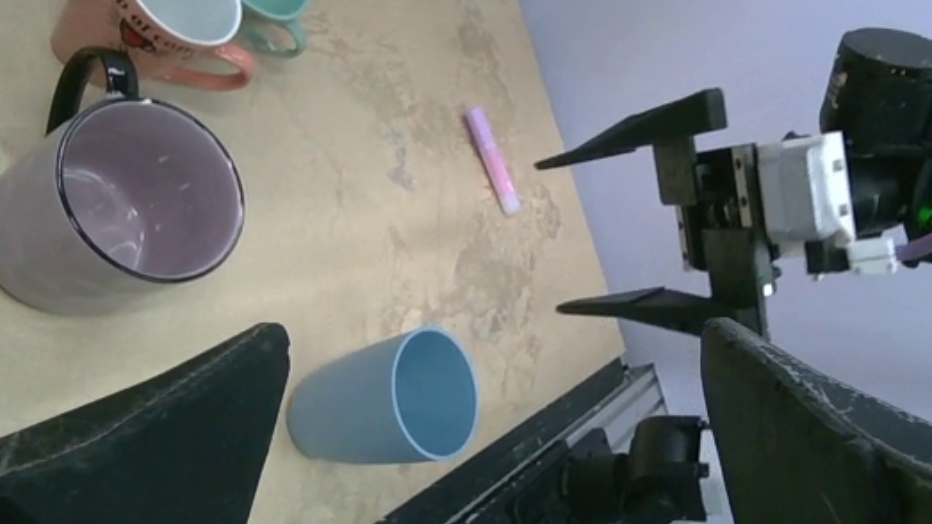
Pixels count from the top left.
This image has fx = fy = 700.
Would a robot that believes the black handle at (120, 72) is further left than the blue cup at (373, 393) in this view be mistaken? no
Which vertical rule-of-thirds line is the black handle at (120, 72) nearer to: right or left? left
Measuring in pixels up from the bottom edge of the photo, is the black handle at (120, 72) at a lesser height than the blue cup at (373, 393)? no
